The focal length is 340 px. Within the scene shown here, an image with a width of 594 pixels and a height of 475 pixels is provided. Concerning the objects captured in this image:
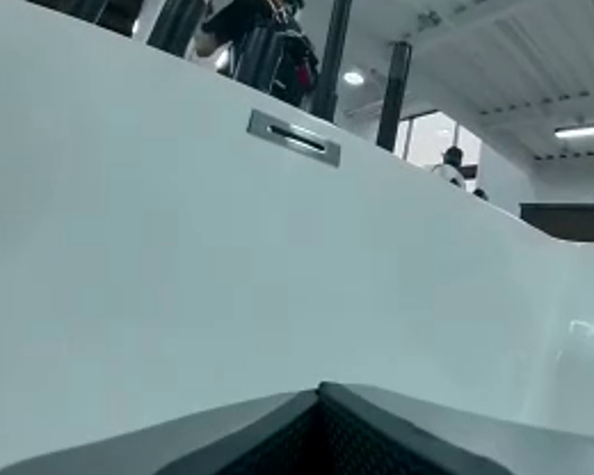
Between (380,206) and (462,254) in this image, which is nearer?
(380,206)

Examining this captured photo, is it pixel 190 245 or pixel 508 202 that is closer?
pixel 190 245

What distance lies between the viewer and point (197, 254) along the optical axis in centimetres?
31.6

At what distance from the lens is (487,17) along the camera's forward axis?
7.779 feet

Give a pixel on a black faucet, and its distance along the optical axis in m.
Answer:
(341, 10), 0.402 m

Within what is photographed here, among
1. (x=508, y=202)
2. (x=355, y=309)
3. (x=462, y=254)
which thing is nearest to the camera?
(x=355, y=309)

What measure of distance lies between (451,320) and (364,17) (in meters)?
3.641

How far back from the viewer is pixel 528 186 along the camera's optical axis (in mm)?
5100

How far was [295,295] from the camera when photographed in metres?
0.363

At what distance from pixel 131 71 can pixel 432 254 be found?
16.45 inches

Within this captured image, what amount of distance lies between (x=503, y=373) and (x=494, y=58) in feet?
12.617

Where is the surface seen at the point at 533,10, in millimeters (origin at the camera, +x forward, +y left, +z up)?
(2280, -2087, 2021)

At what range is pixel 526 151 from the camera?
495.7 cm

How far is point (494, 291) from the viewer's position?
0.527m

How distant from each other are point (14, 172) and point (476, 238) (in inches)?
22.72

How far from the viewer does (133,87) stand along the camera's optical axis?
0.920 ft

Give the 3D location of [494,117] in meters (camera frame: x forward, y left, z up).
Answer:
(4.233, -2.790, 1.689)

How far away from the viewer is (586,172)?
435.3 cm
